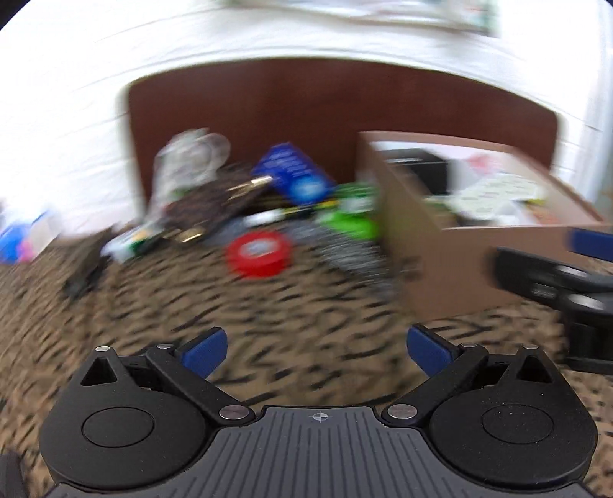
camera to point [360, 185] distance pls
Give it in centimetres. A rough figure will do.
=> 34 centimetres
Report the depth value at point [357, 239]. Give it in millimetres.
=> 310 millimetres
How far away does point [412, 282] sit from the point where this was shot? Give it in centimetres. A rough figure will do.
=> 28 centimetres
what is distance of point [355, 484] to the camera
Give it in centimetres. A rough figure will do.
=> 4 centimetres
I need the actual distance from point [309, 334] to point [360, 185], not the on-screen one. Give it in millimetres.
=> 191 millimetres
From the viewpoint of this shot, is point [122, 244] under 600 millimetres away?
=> Yes
